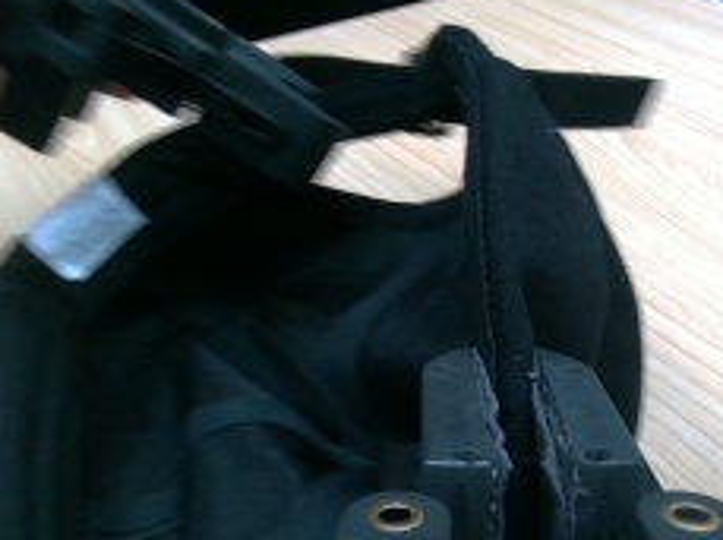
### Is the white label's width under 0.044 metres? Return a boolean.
true

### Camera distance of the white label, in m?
0.212 metres

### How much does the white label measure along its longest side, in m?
0.031 metres

